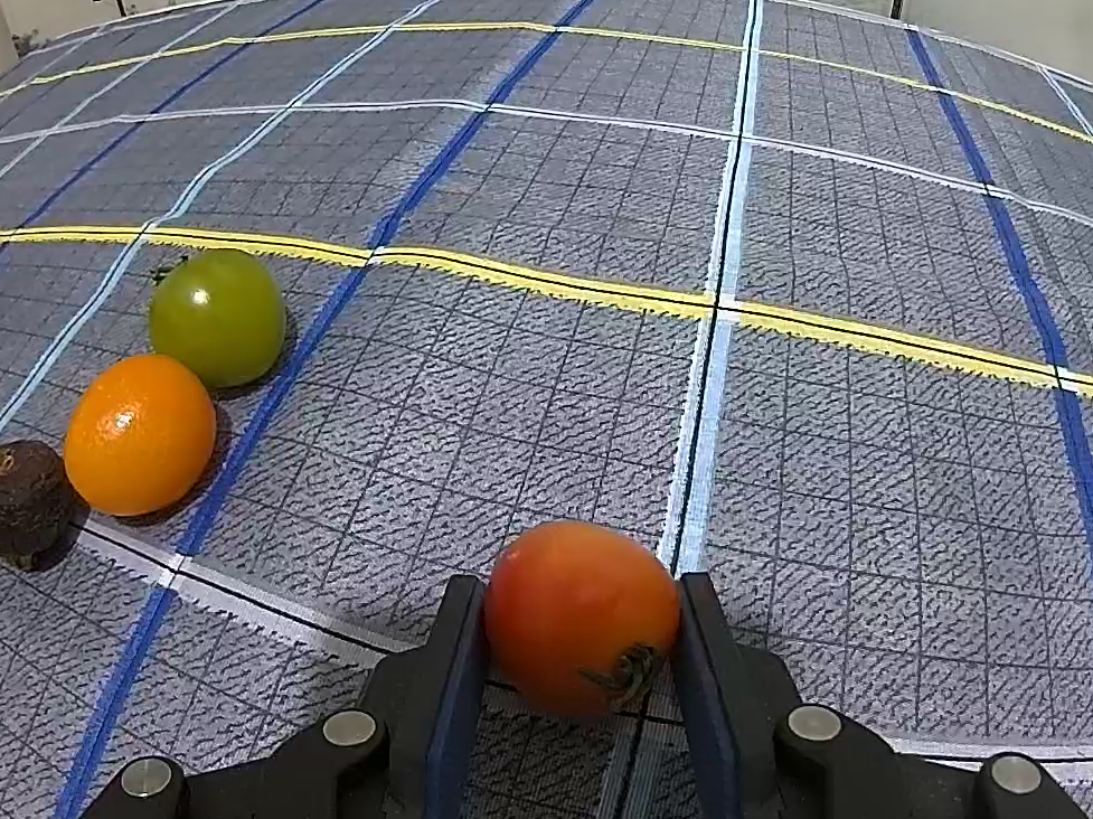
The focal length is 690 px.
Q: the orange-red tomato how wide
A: Around 3.1 cm
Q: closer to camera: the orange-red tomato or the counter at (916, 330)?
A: The orange-red tomato
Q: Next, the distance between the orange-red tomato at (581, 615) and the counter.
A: Around 13.4 cm
